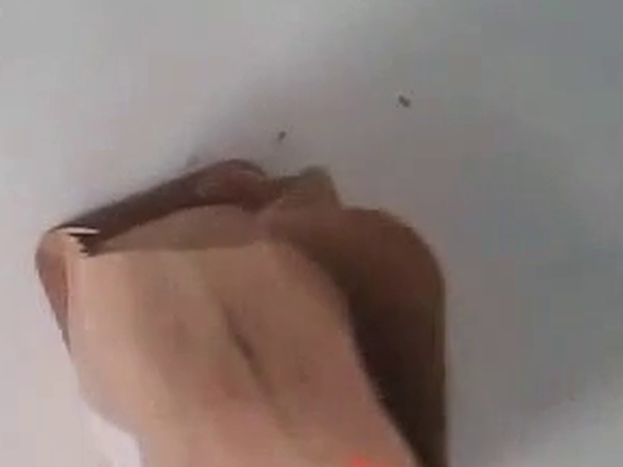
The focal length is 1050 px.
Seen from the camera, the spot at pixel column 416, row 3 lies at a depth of 30 cm.
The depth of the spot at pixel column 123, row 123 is 27 cm.
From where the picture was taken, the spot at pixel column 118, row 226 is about 27 cm away.
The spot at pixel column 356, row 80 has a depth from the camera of 29 cm.
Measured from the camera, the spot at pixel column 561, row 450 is 31 cm away.
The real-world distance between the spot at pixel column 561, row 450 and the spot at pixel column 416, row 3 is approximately 13 cm.
